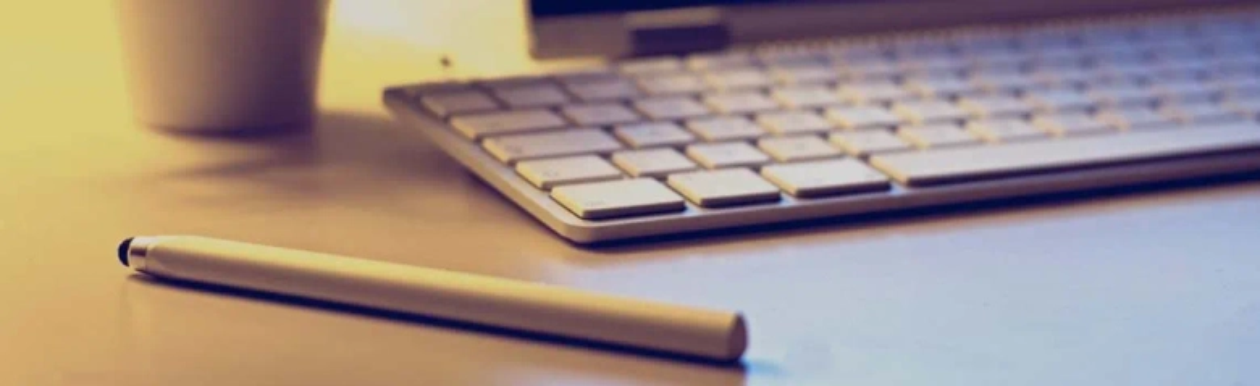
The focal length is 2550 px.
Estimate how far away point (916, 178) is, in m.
0.515
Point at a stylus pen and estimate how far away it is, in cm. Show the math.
Location: (438, 294)
Edges: (118, 246), (743, 338)
Apparent size = √((743 − 118)² + (338 − 246)²) = 632 px
Real size ≈ 10.6 cm
Depth = focal length × real size ÷ apparent size = 2550 × 10.6 ÷ 632 = 42.8 cm
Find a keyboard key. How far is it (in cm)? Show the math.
Location: (550, 144)
Edges: (482, 146), (619, 142)
Apparent size = √((619 − 482)² + (146 − 142)²) = 137 px
Real size ≈ 2.8 cm
Depth = focal length × real size ÷ apparent size = 2550 × 2.8 ÷ 137 = 52.1 cm
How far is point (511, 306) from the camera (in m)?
0.422
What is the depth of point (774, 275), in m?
0.468
